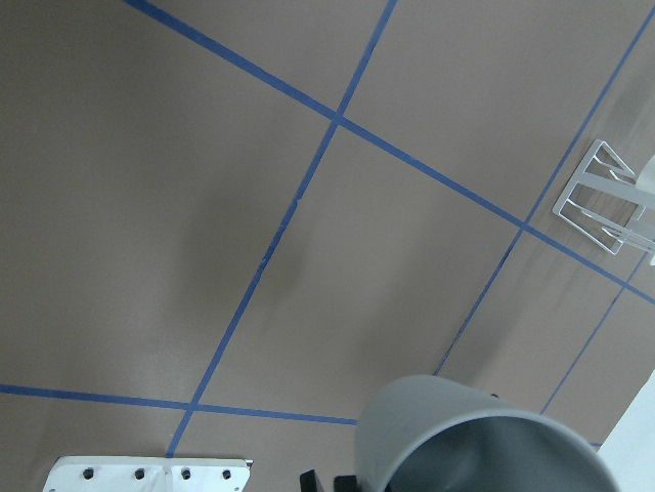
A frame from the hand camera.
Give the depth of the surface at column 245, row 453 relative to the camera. ~0.674 m
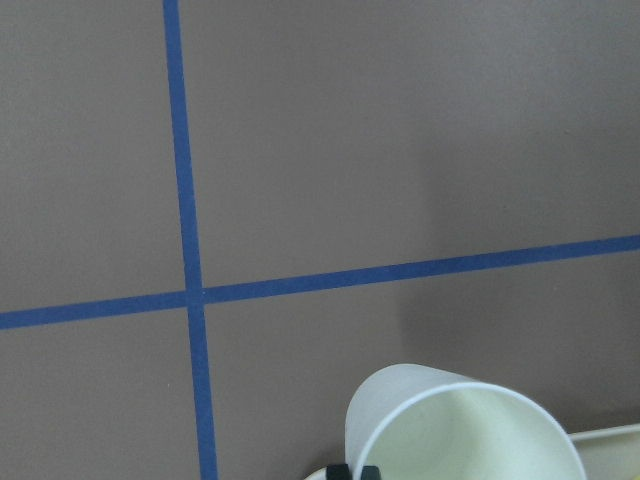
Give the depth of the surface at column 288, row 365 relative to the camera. ~0.284 m
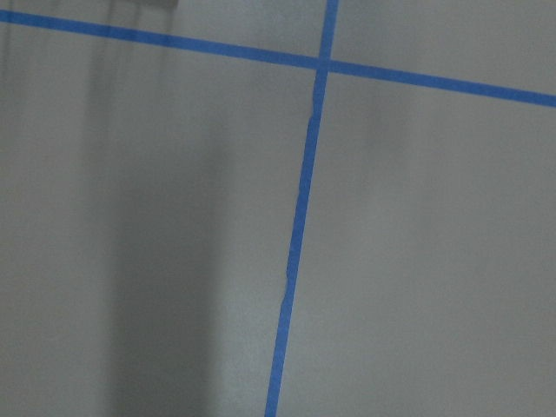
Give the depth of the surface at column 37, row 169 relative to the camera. ~0.340 m
